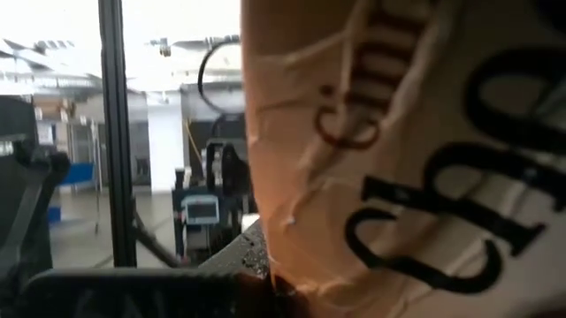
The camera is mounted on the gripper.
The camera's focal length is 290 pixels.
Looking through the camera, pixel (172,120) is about 483.2 cm away.
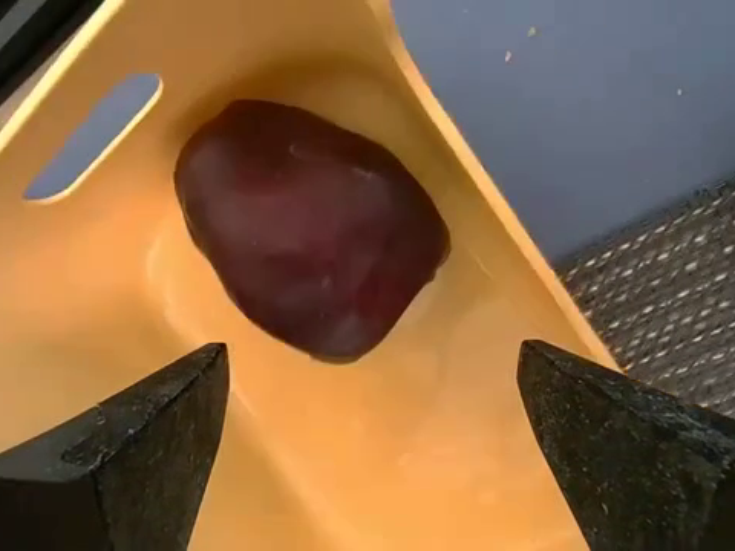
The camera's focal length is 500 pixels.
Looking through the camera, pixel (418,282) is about 12.8 cm away.
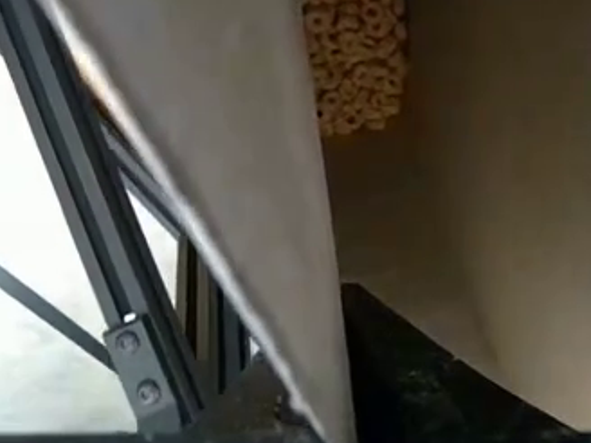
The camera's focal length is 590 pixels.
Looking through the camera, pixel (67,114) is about 22.8 cm away.
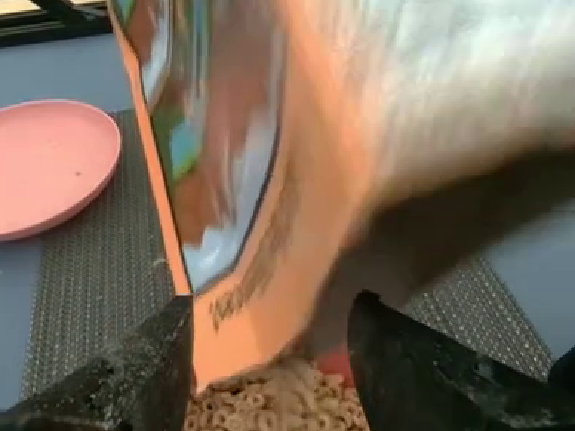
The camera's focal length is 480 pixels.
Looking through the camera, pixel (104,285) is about 35.6 cm away.
